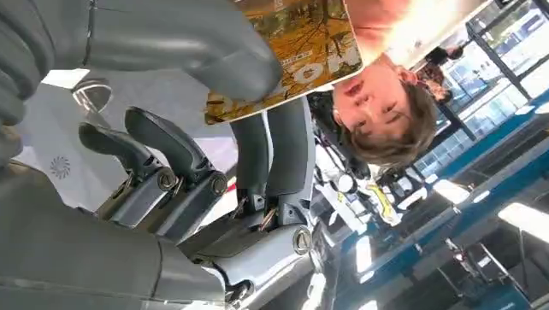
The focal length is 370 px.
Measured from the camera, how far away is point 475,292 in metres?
1.942

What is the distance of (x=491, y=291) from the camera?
1.902m

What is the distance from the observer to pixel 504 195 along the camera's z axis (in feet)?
12.115

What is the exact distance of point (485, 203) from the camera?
12.187 feet

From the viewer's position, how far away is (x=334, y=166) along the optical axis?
6.828 feet

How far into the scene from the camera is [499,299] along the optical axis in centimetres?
186.2
